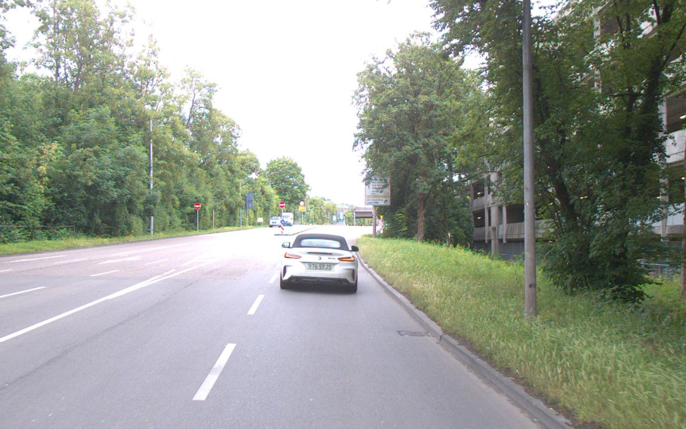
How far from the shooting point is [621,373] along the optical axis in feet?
18.5

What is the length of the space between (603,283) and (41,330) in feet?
37.8

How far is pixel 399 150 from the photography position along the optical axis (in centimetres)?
4848

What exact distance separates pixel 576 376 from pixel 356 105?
50.1 metres

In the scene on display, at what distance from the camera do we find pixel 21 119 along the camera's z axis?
35.9 metres

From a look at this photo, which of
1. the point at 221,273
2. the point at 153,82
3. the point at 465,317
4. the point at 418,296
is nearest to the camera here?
the point at 465,317

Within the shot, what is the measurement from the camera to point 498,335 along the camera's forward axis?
8285 millimetres

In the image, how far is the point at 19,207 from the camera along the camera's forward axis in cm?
3315

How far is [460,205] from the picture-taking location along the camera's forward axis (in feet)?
223

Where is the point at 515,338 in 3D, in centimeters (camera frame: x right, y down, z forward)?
(189, 129, 770)

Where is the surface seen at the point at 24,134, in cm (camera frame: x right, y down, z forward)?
(-1656, -399, 3610)

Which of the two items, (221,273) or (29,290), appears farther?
(221,273)

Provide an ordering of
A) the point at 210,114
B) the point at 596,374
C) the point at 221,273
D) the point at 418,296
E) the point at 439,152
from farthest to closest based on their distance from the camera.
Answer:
the point at 210,114
the point at 439,152
the point at 221,273
the point at 418,296
the point at 596,374

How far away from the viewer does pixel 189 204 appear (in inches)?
2606

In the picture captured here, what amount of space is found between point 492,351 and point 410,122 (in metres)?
39.1

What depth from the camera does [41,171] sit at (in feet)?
115

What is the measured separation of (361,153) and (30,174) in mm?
21831

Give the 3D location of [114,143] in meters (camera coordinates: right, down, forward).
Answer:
(-13.56, -4.03, 41.23)

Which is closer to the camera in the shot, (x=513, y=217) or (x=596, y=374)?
(x=596, y=374)

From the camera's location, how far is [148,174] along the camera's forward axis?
53057 mm

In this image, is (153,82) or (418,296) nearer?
(418,296)

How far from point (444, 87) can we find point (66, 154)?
23239 millimetres

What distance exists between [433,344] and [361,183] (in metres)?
37.6
